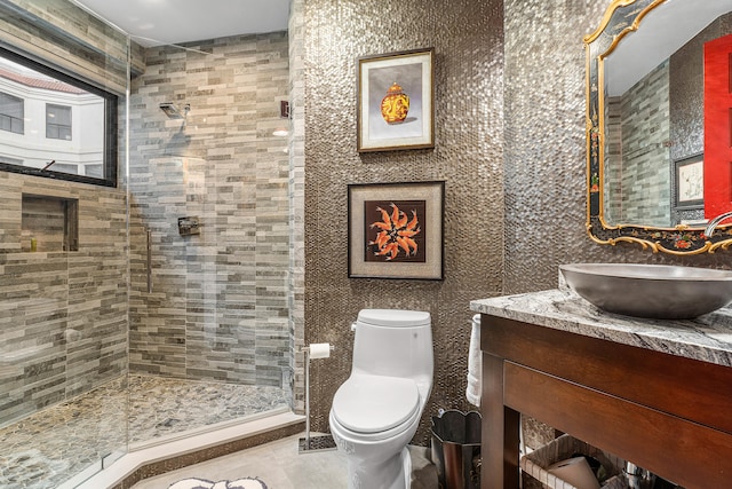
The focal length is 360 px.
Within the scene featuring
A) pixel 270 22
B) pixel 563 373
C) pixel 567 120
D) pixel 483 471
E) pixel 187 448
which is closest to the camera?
pixel 563 373

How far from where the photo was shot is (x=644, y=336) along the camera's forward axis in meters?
0.77

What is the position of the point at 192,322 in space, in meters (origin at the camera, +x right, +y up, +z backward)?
(-1.36, -0.61, -2.79)

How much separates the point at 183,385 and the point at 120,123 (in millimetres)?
1994

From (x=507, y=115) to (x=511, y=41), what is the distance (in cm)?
35

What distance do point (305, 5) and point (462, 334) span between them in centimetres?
219

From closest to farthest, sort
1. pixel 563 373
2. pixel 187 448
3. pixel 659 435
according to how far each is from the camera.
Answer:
pixel 659 435
pixel 563 373
pixel 187 448

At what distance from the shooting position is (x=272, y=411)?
2236 mm

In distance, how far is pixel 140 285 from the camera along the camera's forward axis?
2752mm

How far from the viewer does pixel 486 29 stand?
6.34 ft

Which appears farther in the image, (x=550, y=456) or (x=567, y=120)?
(x=567, y=120)

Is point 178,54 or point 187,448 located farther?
point 178,54

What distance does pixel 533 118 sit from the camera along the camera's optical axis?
5.41 ft

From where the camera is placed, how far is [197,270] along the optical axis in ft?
9.16

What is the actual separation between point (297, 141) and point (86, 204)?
5.05ft

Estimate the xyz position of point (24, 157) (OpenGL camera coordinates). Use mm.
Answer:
(-1985, 505, -2064)

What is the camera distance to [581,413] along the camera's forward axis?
884 mm

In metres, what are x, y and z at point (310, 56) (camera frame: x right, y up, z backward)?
(-0.34, 1.15, -2.18)

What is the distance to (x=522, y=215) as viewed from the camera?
5.62 feet

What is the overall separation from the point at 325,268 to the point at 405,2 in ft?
5.29

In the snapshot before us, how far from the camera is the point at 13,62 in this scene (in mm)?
2076

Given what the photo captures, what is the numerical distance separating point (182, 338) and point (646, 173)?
121 inches
